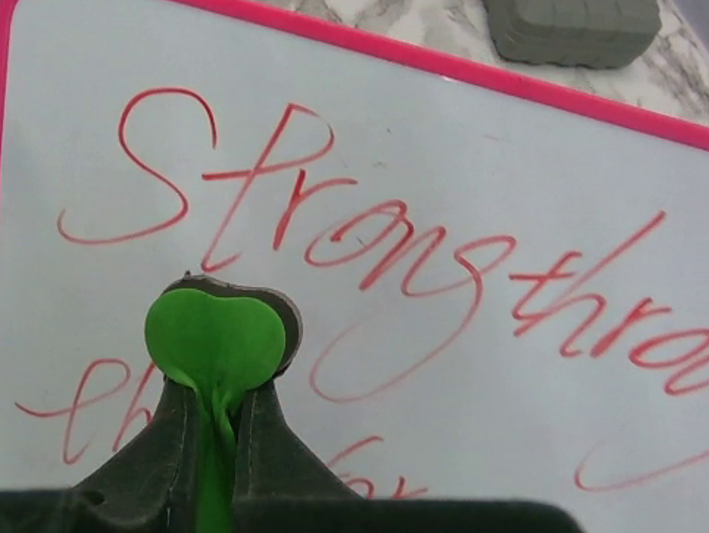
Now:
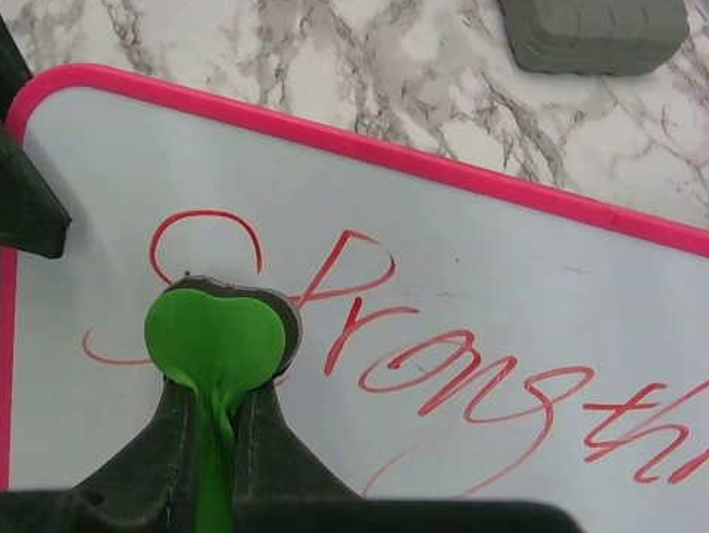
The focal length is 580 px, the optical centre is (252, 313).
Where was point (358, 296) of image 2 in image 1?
[302, 169]
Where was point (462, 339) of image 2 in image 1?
[396, 210]
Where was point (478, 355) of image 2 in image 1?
[411, 226]
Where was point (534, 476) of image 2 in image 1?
[468, 352]
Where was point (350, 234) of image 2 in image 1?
[294, 108]
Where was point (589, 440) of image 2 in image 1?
[516, 313]
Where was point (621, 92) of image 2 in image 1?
[599, 83]
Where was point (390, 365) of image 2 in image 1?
[332, 238]
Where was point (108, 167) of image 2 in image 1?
[83, 49]
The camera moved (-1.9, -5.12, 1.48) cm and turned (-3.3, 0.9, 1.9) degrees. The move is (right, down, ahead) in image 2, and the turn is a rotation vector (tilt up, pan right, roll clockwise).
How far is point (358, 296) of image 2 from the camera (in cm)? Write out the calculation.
In image 1: (302, 169)
Lens distortion: small
With the camera's turn undone = (302, 169) rotated by (3.3, -0.9, -1.9) degrees = (288, 132)
Disparity in y = 132 - 296 = -164 px
Pixels from centre = 132 - 313 = -181 px
Depth = (focal length · move down - pixels from centre · move ahead) / disparity = (580 · (-5.12) - (-181) · 1.48) / (-164) = (-2969.6 - (-267.88)) / (-164) = -2701.72 / (-164) = 16.5 cm
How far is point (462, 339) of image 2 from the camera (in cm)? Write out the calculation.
In image 1: (396, 210)
Lens distortion: small
With the camera's turn undone = (396, 210) rotated by (3.3, -0.9, -1.9) degrees = (384, 171)
Disparity in y = 171 - 339 = -168 px
Pixels from centre = 171 - 313 = -142 px
Depth = (focal length · move down - pixels from centre · move ahead) / disparity = (580 · (-5.12) - (-142) · 1.48) / (-168) = (-2969.6 - (-210.16)) / (-168) = -2759.44 / (-168) = 16.4 cm
